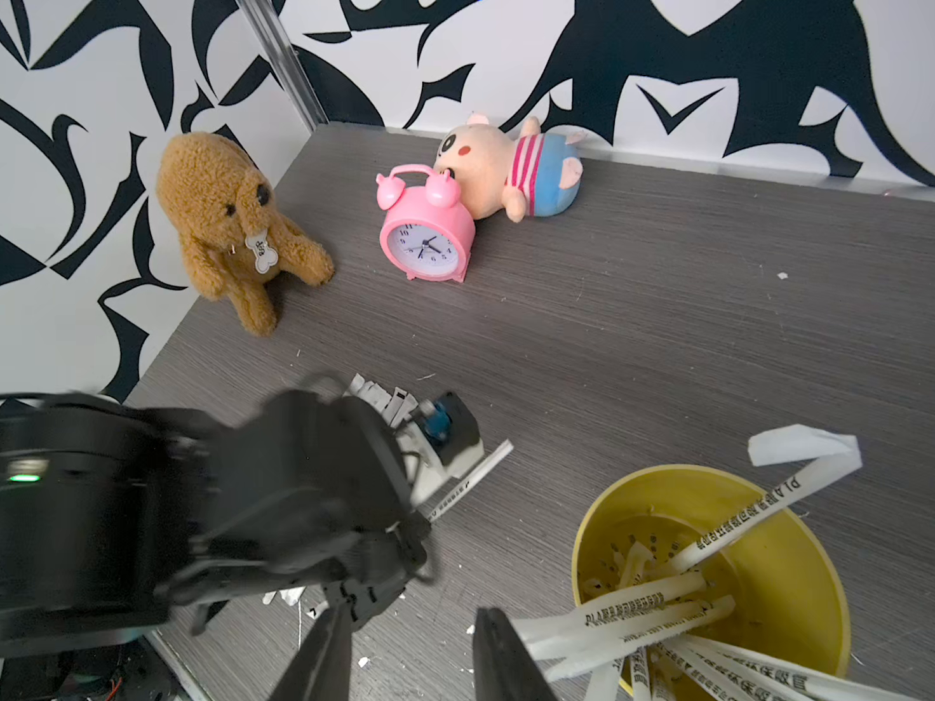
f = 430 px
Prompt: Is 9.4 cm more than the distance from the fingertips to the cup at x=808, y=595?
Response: No.

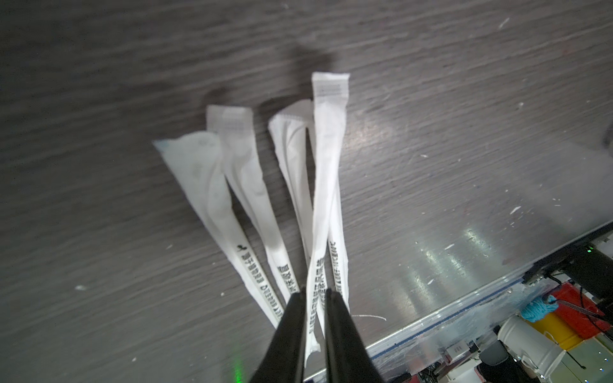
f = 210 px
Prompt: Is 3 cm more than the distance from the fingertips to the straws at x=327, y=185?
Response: No.

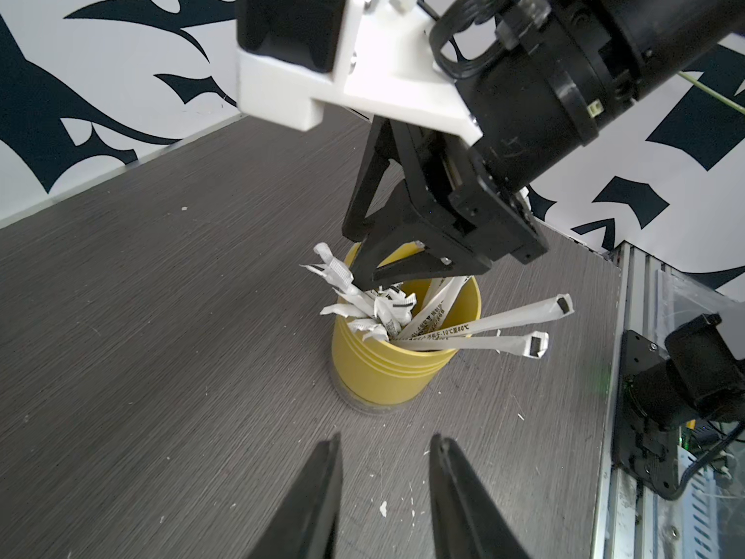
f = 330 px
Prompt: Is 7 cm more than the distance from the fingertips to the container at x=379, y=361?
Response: No.

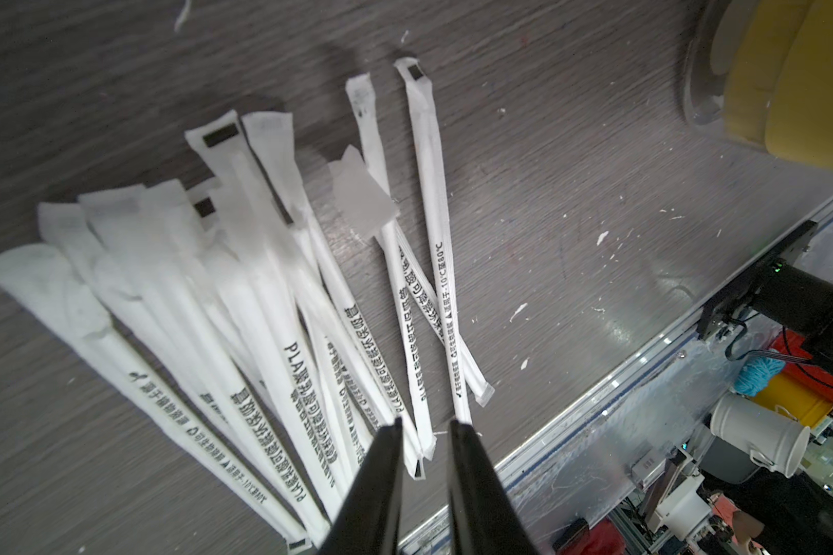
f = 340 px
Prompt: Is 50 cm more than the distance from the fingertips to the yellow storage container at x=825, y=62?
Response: Yes.

